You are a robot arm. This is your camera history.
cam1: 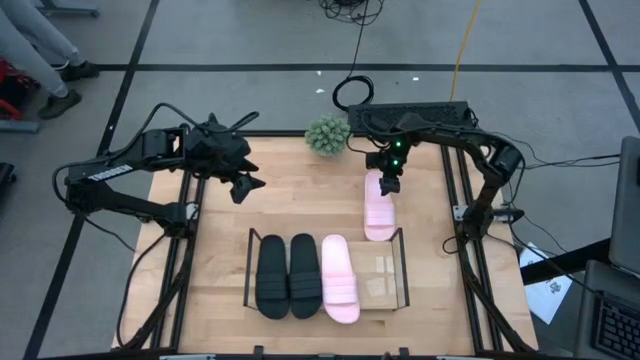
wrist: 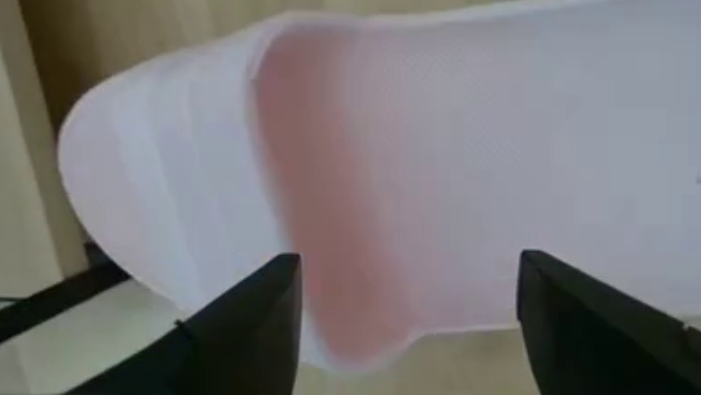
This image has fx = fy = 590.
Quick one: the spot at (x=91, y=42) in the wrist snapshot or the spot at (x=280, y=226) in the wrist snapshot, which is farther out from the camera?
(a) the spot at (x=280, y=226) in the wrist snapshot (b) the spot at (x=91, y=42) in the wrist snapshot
(b) the spot at (x=91, y=42) in the wrist snapshot

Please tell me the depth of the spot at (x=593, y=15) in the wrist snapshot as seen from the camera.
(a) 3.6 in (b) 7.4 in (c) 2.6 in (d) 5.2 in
(d) 5.2 in

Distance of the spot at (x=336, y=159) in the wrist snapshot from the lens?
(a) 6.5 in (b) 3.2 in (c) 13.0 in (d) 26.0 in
(a) 6.5 in

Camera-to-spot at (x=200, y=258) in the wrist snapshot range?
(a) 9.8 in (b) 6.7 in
(b) 6.7 in

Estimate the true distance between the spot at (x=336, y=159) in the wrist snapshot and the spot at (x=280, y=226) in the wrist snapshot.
1.1 in

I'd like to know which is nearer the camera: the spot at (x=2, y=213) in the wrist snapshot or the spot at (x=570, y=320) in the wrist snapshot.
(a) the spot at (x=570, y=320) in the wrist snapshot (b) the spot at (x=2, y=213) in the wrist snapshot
(a) the spot at (x=570, y=320) in the wrist snapshot

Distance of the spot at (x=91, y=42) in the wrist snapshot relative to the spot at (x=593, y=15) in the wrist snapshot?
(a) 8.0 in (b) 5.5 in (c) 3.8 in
(a) 8.0 in

